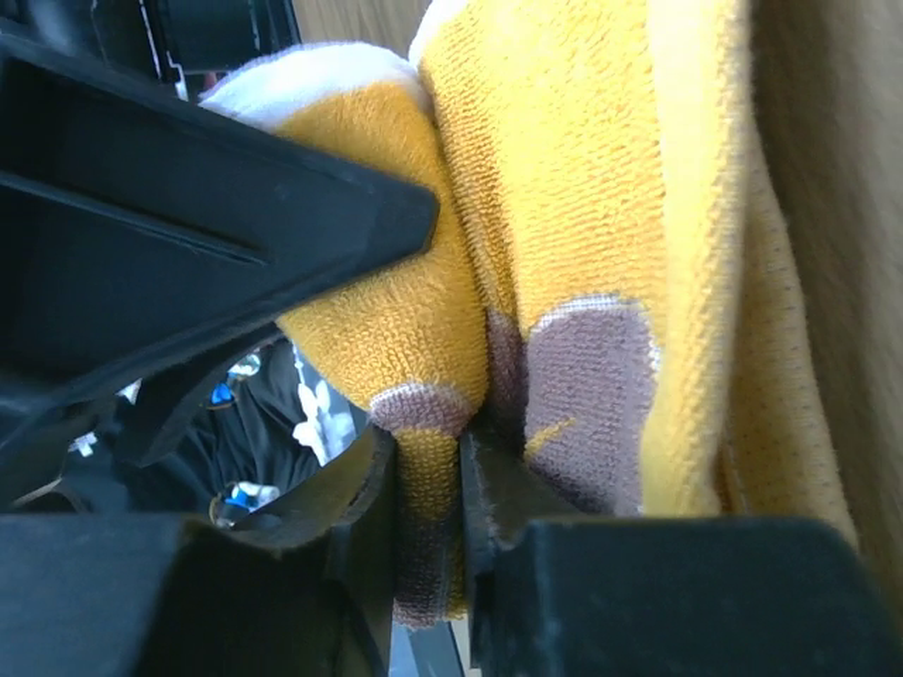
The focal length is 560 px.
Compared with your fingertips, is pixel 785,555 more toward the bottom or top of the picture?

Pixel 785,555 is closer to the bottom edge than the fingertips.

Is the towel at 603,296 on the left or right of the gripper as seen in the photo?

Looks like right.

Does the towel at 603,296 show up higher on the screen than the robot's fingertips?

Yes.

